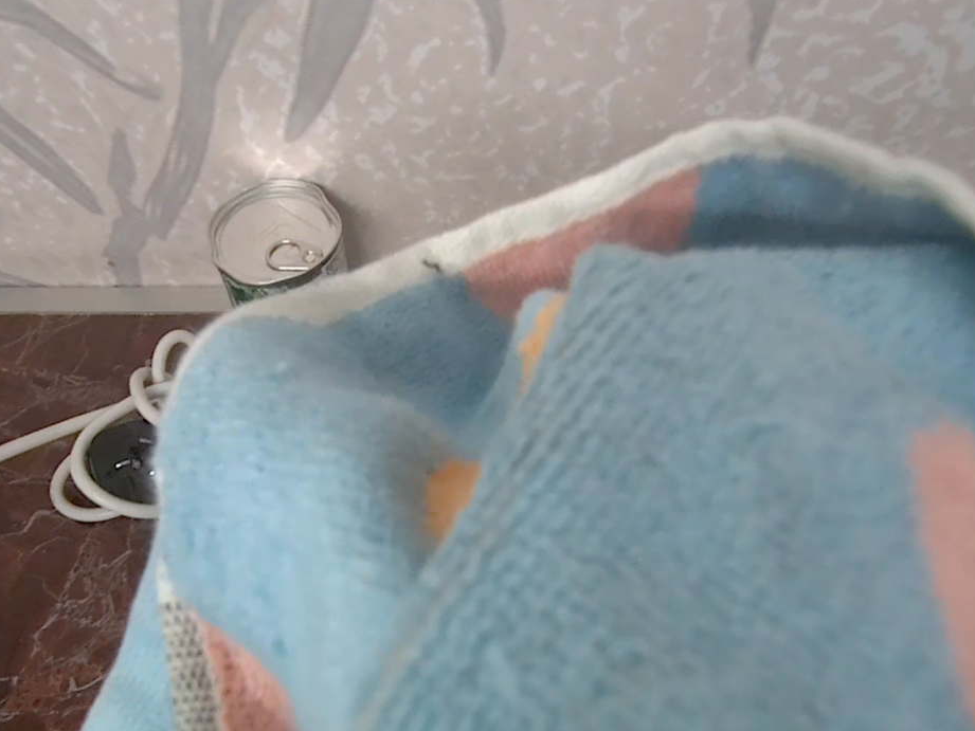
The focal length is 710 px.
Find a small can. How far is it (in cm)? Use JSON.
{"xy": [277, 230], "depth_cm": 40.2}
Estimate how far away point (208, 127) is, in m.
0.390
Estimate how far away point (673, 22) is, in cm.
33.7
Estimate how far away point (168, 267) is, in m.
0.478
